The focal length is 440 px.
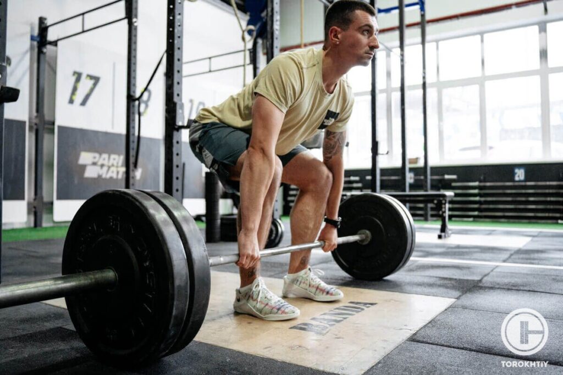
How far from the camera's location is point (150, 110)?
650cm

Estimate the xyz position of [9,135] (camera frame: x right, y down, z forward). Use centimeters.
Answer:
(-310, -59, 502)

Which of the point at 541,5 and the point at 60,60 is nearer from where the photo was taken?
the point at 60,60

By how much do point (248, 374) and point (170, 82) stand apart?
1.62m

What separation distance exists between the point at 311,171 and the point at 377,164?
2.53 m

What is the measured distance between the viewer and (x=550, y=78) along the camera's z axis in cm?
688

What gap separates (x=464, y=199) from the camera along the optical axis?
6945mm

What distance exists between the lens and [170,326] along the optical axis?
3.12 ft

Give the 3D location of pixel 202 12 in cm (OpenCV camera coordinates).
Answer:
(-135, -298, 748)

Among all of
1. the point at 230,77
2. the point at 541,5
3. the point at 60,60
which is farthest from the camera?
the point at 230,77

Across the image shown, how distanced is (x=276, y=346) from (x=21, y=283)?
26.1 inches

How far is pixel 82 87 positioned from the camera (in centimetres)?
567

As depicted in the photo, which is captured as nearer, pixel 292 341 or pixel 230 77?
pixel 292 341

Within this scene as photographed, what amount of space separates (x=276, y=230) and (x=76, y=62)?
3.90 metres

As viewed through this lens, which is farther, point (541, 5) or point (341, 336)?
point (541, 5)

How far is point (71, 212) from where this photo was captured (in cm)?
554

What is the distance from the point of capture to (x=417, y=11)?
24.7 feet

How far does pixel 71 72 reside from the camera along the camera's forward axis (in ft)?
18.2

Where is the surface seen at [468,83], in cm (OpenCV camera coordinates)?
(318, -176, 746)

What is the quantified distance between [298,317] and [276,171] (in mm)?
509

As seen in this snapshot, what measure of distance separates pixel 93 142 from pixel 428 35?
226 inches

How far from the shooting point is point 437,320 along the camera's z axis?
1.46 m

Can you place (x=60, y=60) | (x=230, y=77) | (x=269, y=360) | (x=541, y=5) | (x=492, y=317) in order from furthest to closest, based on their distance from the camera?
(x=230, y=77)
(x=541, y=5)
(x=60, y=60)
(x=492, y=317)
(x=269, y=360)
